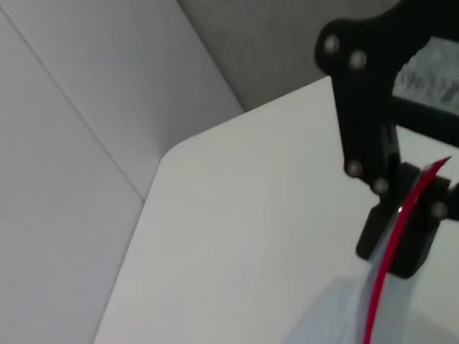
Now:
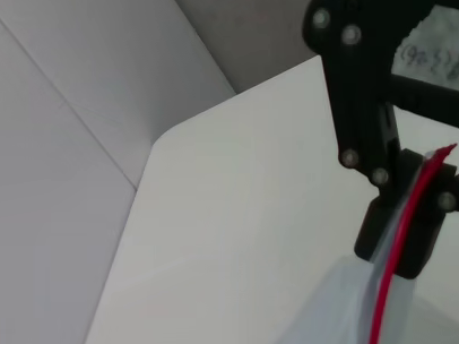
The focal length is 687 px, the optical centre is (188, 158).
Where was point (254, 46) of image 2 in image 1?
[264, 66]
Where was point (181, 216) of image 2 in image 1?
[187, 229]
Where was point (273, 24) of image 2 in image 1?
[282, 44]
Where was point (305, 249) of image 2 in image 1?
[308, 264]
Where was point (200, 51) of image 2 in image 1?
[211, 68]
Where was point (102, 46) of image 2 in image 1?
[116, 61]
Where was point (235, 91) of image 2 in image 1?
[244, 108]
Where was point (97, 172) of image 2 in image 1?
[107, 183]
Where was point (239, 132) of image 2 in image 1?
[246, 149]
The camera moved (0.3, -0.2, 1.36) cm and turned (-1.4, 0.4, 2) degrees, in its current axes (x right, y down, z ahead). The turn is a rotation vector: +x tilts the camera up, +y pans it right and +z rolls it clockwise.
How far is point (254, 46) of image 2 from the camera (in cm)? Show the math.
In image 1: (264, 66)
Lens distortion: small
Without the rotation = (264, 66) rotated by (1.4, -0.4, -2) degrees = (256, 46)
Parallax in x = 256 − 254 = 2 px, too small to triangulate
Depth ≈ 83.4 cm
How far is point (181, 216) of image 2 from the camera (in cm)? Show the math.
In image 1: (187, 229)
Lens distortion: small
Without the rotation = (187, 229) rotated by (1.4, -0.4, -2) degrees = (184, 212)
Parallax in y = 212 − 216 = -4 px, too small to triangulate
Depth ≈ 55.5 cm
